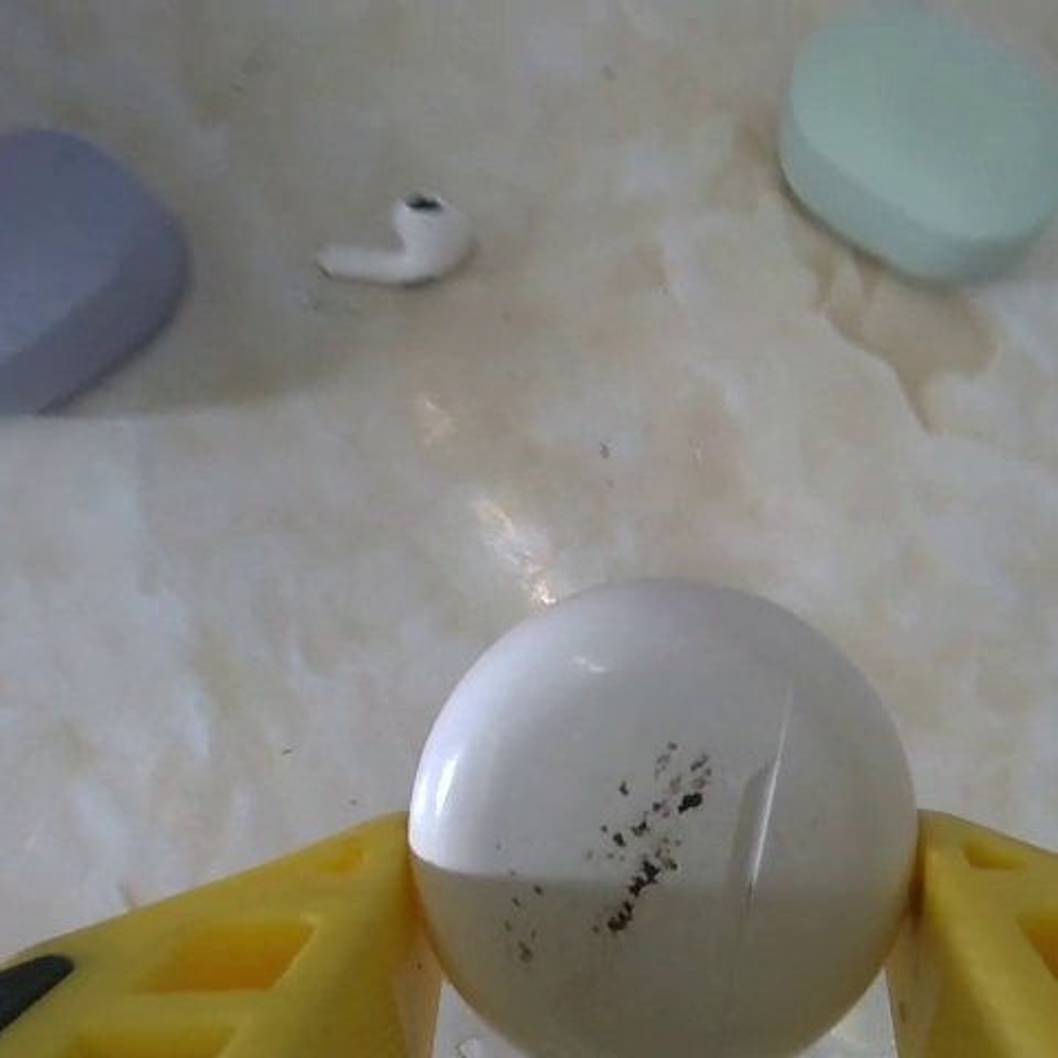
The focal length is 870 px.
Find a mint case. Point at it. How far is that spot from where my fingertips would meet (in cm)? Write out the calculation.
Where the fingertips would meet: at (658, 865), depth ~ 9.3 cm
Mint case: at (929, 144), depth ~ 16.5 cm
Forward = object depth - fingertip depth = 16.5 - 9.3 = 7.2 cm
Right of the fingertips ~ 5.2 cm
Down from the fingertips ~ -11.1 cm
Straight-line distance = sqrt(forward**2 + right**2 + down**2) = sqrt(7.2**2 + 5.2**2 + (-11.1)**2) = 14.2 cm
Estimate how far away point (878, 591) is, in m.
0.17
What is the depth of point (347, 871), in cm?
7.9
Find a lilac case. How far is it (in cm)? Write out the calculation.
Position in the image: (49, 265)
Edges: (68, 133), (68, 402)
Size in the image = 402 - 133 = 269 px
Actual size ~ 5.1 cm
Depth = focal length * actual size / size in the image = 870 * 5.1 / 269 = 16.5 cm
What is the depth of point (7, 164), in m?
0.16
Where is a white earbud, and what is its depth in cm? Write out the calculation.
Position in the image: (433, 243)
Edges: (355, 279), (460, 213)
Size in the image = sqrt((460 - 355)**2 + (279 - 213)**2) = 124 px
Actual size ~ 2.7 cm
Depth = focal length * actual size / size in the image = 870 * 2.7 / 124 = 18.9 cm
